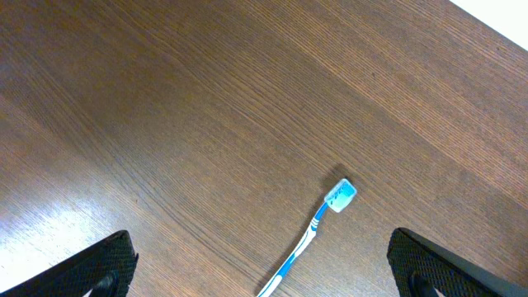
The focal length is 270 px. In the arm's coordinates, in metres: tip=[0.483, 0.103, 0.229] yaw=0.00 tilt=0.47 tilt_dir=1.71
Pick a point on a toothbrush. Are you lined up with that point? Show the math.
Toothbrush: pixel (340, 196)
Going straight down, the gripper lands at: (277, 178)
Offset right in the image ≈ 0.075 m
Offset up in the image ≈ -0.019 m
Image right, in the arm's axes = (cos(yaw), sin(yaw)) = (cos(0.00), sin(0.00)) = (1.000, 0.000)
Image up, in the arm's axes = (-sin(yaw), cos(yaw)) = (0.000, 1.000)
Move = offset right × image right + offset up × image up = 0.075 × (1.000, 0.000) + (-0.019) × (0.000, 1.000) = (0.075, -0.019) m
Goal = tip + move = (0.483, 0.103) + (0.075, -0.019) = (0.558, 0.084) m
Length of the move = √(0.075² + (-0.019)²) = 0.077 m
Lined up (within 0.02 m)? 0.077 ≥ 0.02, so no
